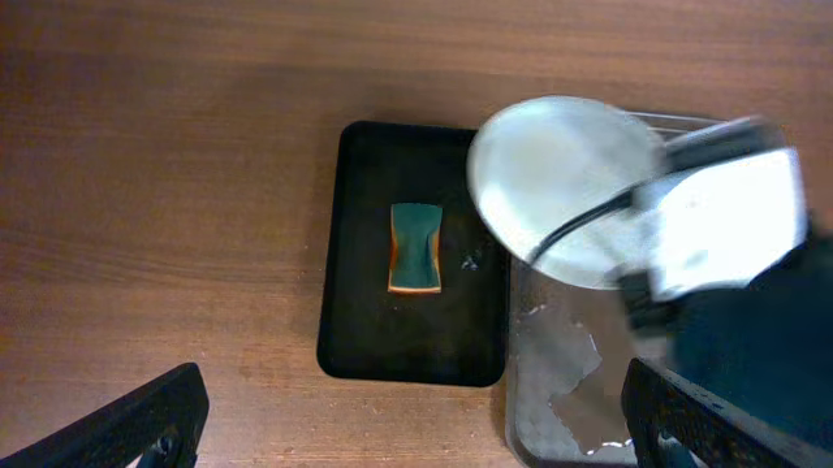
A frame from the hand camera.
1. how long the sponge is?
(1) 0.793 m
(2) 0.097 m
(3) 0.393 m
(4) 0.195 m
(2) 0.097 m
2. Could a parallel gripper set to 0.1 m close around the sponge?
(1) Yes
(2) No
(1) Yes
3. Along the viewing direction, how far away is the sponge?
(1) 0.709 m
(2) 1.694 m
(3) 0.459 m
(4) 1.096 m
(3) 0.459 m
